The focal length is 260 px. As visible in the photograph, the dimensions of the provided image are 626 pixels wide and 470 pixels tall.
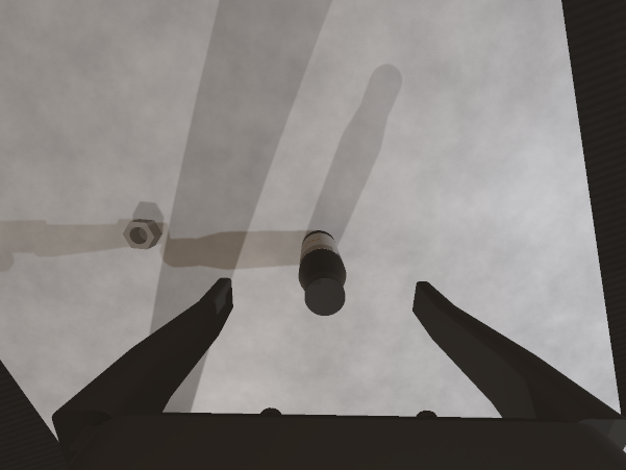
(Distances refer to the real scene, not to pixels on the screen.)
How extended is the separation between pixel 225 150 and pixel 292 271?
16.4cm

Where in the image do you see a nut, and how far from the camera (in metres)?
(138,239), 0.305 metres

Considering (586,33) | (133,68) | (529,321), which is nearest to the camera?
(133,68)

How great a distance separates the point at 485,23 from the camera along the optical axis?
0.265 meters

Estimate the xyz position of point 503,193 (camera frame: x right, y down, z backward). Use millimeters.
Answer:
(223, -49, -306)

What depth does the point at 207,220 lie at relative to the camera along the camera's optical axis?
30.8cm

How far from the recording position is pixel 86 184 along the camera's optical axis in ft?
0.972

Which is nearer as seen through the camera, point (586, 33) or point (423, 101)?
point (423, 101)

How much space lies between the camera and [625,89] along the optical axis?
2.940ft

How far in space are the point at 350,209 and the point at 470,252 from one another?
6.24 inches

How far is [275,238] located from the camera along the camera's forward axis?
314 millimetres

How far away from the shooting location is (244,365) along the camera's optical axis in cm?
35.5

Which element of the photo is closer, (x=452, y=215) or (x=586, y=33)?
(x=452, y=215)

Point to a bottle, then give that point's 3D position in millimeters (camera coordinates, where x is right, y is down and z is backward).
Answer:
[323,268], at (8, 26, -205)

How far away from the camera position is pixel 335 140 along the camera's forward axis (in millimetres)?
289

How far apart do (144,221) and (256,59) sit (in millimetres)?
221

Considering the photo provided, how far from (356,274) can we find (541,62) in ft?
0.993

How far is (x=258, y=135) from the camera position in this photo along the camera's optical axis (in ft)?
0.940

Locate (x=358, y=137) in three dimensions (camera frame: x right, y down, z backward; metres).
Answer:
(0.051, -0.111, -0.289)
